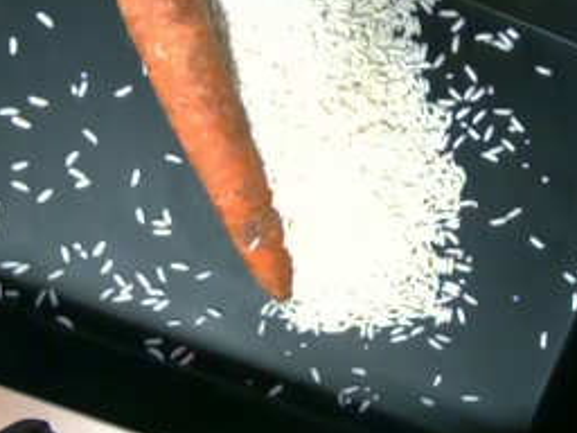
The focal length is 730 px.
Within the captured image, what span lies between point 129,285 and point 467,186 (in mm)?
131

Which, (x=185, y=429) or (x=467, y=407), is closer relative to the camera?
(x=185, y=429)

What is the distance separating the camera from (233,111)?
0.256 metres

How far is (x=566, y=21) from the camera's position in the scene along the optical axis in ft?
0.824

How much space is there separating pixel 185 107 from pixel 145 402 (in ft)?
0.339

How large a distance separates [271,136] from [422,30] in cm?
6.7

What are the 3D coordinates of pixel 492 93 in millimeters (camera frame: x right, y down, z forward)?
(76, -46, 263)

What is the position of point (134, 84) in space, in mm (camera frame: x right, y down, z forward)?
(-54, -48, 274)

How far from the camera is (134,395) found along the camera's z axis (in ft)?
0.878

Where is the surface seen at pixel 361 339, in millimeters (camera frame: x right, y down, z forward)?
(29, 47, 280)

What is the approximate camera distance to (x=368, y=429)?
0.934ft

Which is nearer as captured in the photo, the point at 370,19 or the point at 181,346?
the point at 370,19

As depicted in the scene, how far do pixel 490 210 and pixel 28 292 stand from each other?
0.572 feet

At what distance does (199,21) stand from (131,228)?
0.082 meters

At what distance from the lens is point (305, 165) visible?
0.271m

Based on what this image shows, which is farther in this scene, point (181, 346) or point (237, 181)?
point (181, 346)

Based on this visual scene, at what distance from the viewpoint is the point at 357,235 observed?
0.274 metres

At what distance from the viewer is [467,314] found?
0.275 m

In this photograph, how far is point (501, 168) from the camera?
26.7cm

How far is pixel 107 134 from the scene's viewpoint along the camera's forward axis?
277 millimetres

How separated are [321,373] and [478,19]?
14.6 cm
